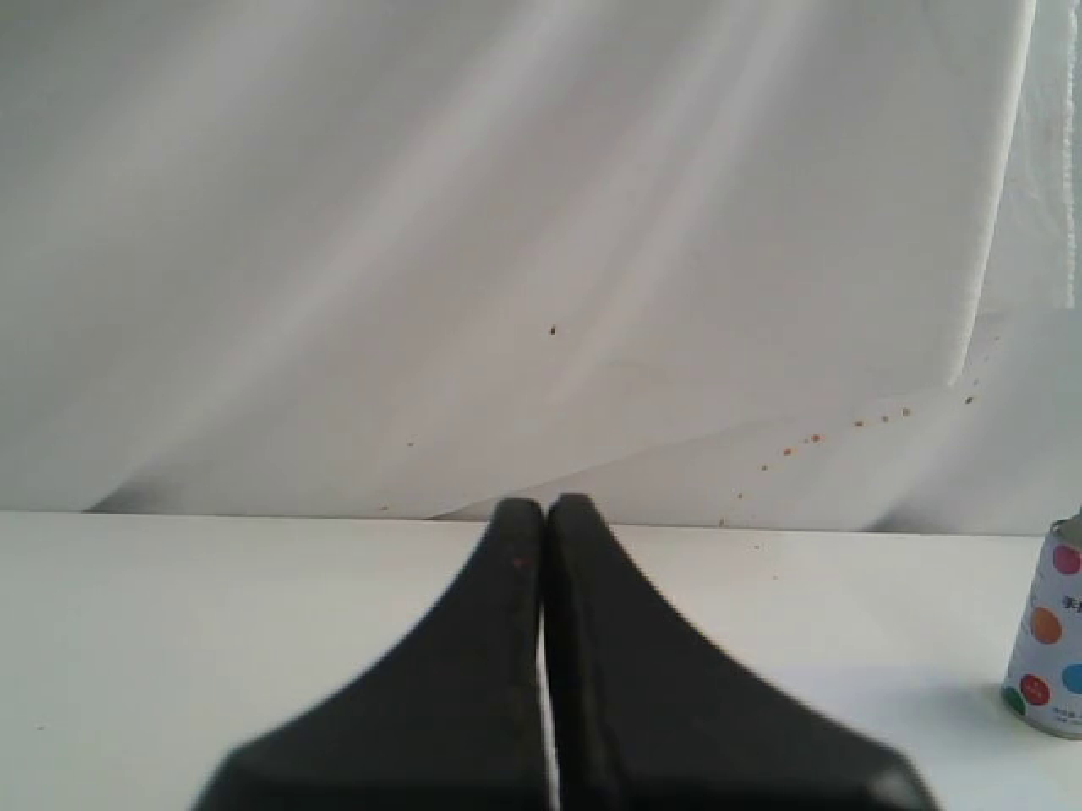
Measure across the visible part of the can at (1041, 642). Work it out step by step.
Actual span ≈ 12.5 cm
Endpoints: (1041, 548), (1041, 730)
Apparent span = 730 − 548 = 182 px
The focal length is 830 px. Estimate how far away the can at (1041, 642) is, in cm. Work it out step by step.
Distance = focal length × actual span ÷ apparent span = 830 × 12.5 ÷ 182 = 57.0 cm
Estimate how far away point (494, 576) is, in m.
0.091
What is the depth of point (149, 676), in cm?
54.2
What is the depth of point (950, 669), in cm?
63.0
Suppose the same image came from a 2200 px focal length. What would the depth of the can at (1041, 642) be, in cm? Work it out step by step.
Distance = focal length × actual span ÷ apparent span = 2200 × 12.5 ÷ 182 = 151.1 cm
